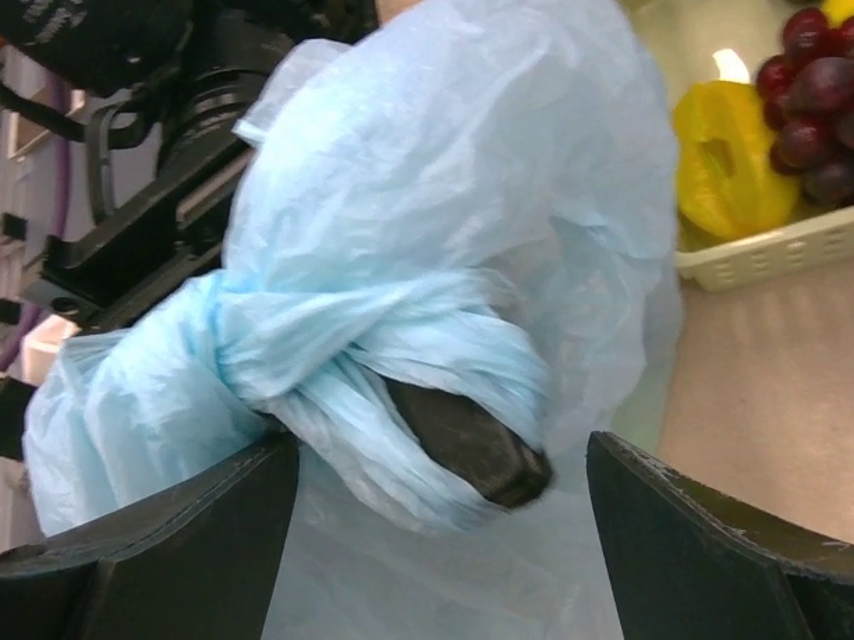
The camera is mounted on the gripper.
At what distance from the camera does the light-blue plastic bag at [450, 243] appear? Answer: Around 10.7 centimeters.
